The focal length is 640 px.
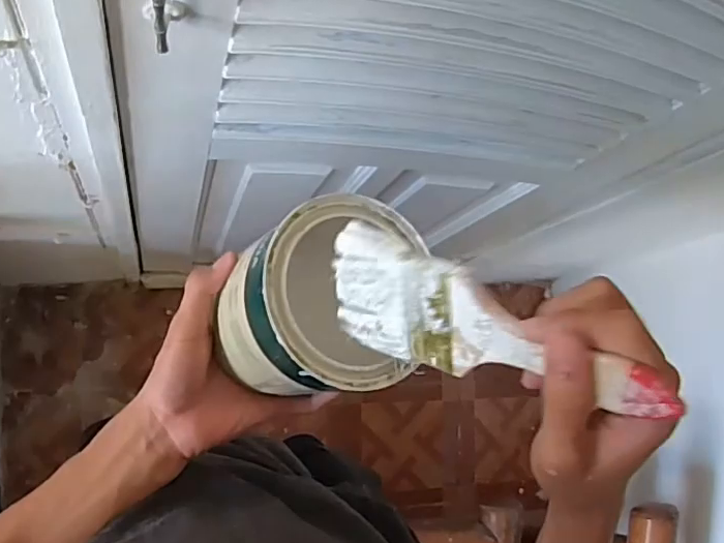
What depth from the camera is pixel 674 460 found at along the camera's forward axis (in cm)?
120.5

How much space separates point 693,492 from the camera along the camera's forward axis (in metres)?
1.150

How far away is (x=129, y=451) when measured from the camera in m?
0.385

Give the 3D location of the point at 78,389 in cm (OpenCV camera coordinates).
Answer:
(-60.8, 24.7, 125.5)

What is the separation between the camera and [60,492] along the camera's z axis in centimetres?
36.4

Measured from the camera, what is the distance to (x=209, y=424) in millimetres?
402

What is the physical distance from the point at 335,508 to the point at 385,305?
0.542 ft

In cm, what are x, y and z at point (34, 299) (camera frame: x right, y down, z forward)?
(-73.1, 4.6, 129.9)

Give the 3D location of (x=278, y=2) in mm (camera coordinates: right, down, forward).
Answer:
(-50, -192, 420)

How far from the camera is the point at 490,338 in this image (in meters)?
0.292

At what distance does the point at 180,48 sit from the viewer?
0.463 m

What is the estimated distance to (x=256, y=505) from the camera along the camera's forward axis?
0.381 metres

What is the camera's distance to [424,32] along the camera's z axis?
480 mm
